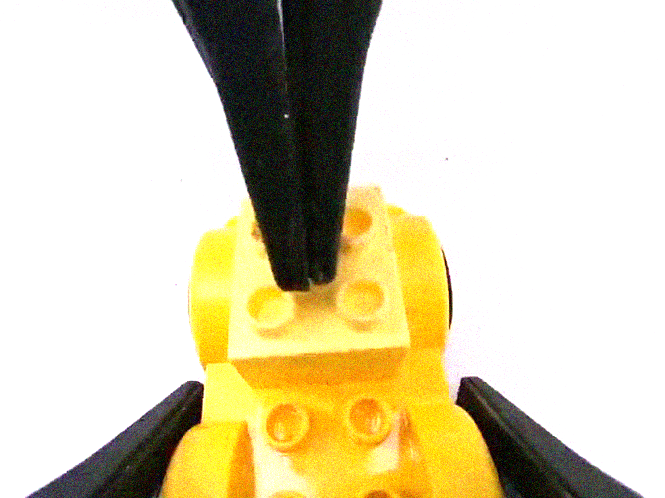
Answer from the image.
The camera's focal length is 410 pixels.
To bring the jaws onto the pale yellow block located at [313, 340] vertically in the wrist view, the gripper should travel 26 millimetres up.
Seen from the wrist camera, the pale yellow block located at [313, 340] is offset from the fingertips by 4 millimetres to the left.
